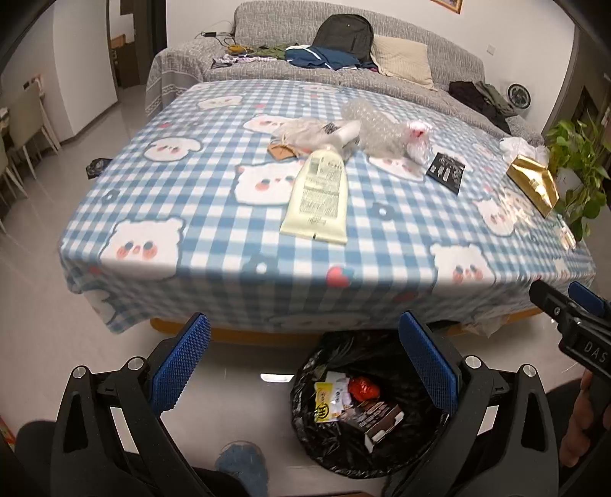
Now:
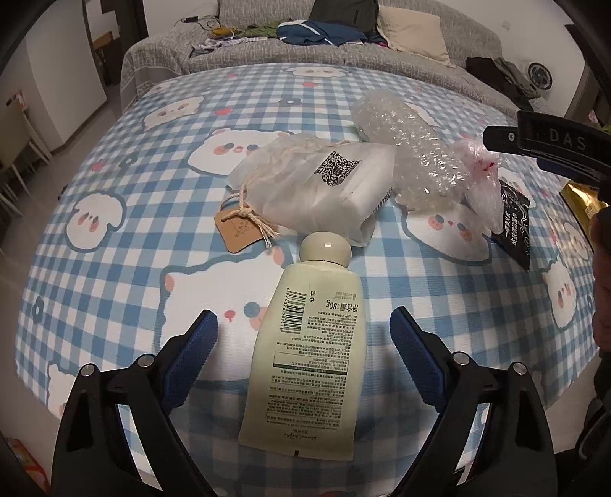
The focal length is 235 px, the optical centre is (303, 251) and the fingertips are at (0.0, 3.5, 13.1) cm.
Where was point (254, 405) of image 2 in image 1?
[293, 205]
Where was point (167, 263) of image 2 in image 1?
[239, 162]
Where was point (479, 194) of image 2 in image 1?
[413, 147]
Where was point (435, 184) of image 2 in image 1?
[384, 141]
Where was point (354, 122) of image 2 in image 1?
[342, 116]
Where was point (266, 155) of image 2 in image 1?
[295, 123]
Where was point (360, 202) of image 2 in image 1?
[342, 136]
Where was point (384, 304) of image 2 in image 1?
[356, 184]
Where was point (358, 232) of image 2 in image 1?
[341, 150]
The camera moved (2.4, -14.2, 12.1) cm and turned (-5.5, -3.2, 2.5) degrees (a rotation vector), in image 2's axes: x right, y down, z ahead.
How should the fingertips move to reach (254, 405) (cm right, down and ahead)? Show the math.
In image 1: (293, 205)
Lens distortion: too large to triangulate
Depth by eye ≈ 9.7 cm
Right of the camera ≈ -2.4 cm
Down from the camera ≈ 7.6 cm
Offset = (right, down, depth) - fingertips = (-2.4, 7.6, 9.7) - (0.0, 3.5, 13.1) = (-2.4, 4.1, -3.4) cm
Between the fingers? no
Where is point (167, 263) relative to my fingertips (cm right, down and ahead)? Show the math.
In image 1: (239, 162)
Lens distortion: too large to triangulate
Depth by eye ≈ 14.5 cm
Right of the camera ≈ -9.6 cm
Down from the camera ≈ 0.8 cm
Offset = (right, down, depth) - fingertips = (-9.6, 0.8, 14.5) - (0.0, 3.5, 13.1) = (-9.6, -2.7, 1.4) cm
Between the fingers? no
